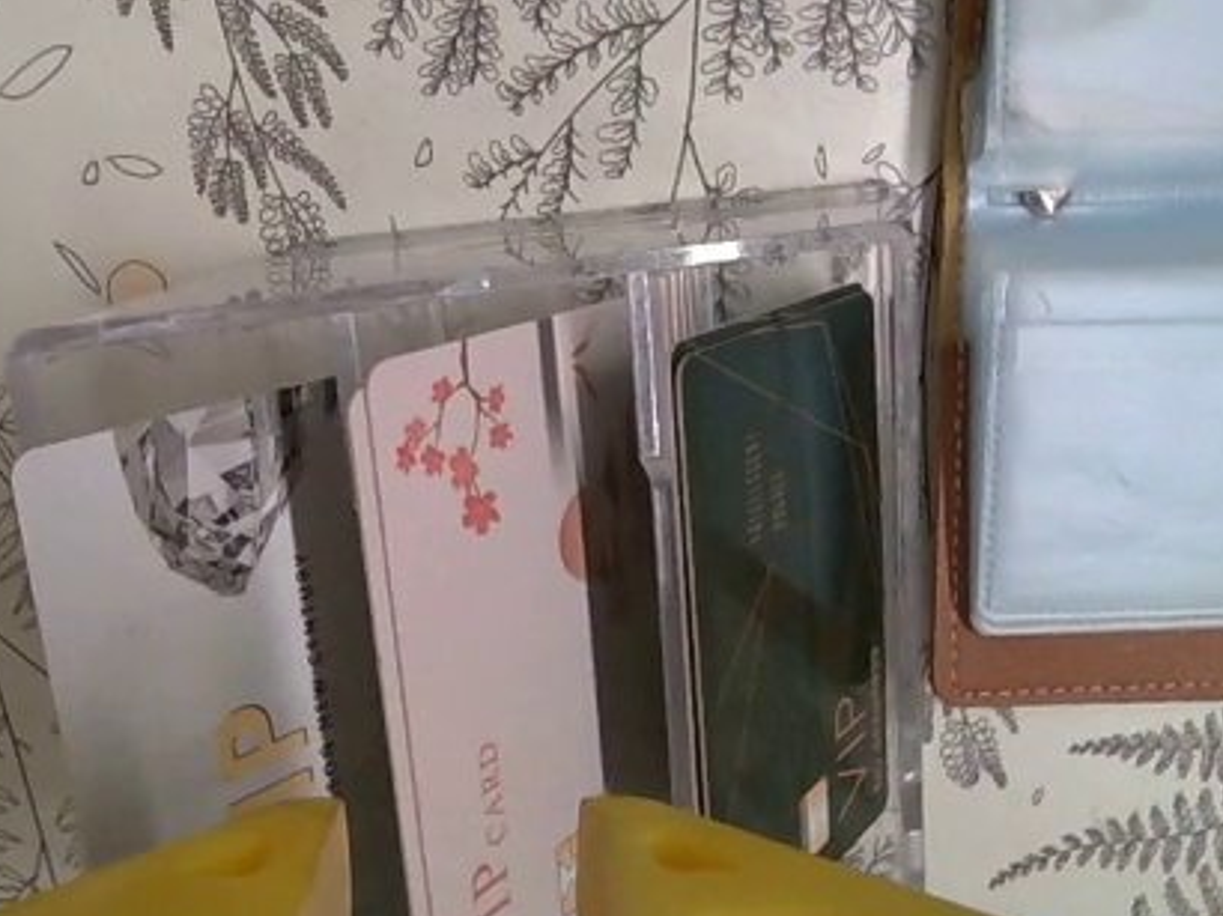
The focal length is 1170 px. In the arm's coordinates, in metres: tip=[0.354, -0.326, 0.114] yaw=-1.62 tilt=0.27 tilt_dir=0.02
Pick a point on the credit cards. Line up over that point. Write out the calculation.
Credit cards: pixel (478, 604)
Spot straight below the gripper: (468, 650)
Offset right in the image ≈ 0.002 m
Offset up in the image ≈ 0.004 m
Image right, in the arm's axes = (cos(yaw), sin(yaw)) = (cos(-1.62), sin(-1.62)) = (-0.049, -0.999)
Image up, in the arm's axes = (-sin(yaw), cos(yaw)) = (0.999, -0.049)
Move = offset right × image right + offset up × image up = 0.002 × (-0.049, -0.999) + 0.004 × (0.999, -0.049) = (0.004, -0.002) m
New position = tip + move = (0.354, -0.326) + (0.004, -0.002) = (0.358, -0.328) m
Distance to move = √(0.004² + (-0.002)²) = 0.004 m
Already lined up (within 0.02 m)? 0.004 < 0.02, so yes
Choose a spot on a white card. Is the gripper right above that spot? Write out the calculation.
White card: pixel (120, 663)
Spot straight below the gripper: (468, 650)
Offset right in the image ≈ -0.037 m
Offset up in the image ≈ 0.003 m
Image right, in the arm's axes = (cos(yaw), sin(yaw)) = (cos(-1.62), sin(-1.62)) = (-0.049, -0.999)
Image up, in the arm's axes = (-sin(yaw), cos(yaw)) = (0.999, -0.049)
Move = offset right × image right + offset up × image up = -0.037 × (-0.049, -0.999) + 0.003 × (0.999, -0.049) = (0.005, 0.037) m
New position = tip + move = (0.354, -0.326) + (0.005, 0.037) = (0.359, -0.289) m
Distance to move = √(0.005² + 0.037²) = 0.037 m
Lined up (within 0.02 m)? 0.037 ≥ 0.02, so no
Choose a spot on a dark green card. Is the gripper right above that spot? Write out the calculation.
Dark green card: pixel (777, 577)
Spot straight below the gripper: (468, 650)
Offset right in the image ≈ 0.041 m
Offset up in the image ≈ 0.001 m
Image right, in the arm's axes = (cos(yaw), sin(yaw)) = (cos(-1.62), sin(-1.62)) = (-0.049, -0.999)
Image up, in the arm's axes = (-sin(yaw), cos(yaw)) = (0.999, -0.049)
Move = offset right × image right + offset up × image up = 0.041 × (-0.049, -0.999) + 0.001 × (0.999, -0.049) = (-0.001, -0.041) m
New position = tip + move = (0.354, -0.326) + (-0.001, -0.041) = (0.353, -0.367) m
Distance to move = √((-0.001)² + (-0.041)²) = 0.041 m
Lined up (within 0.02 m)? 0.041 ≥ 0.02, so no
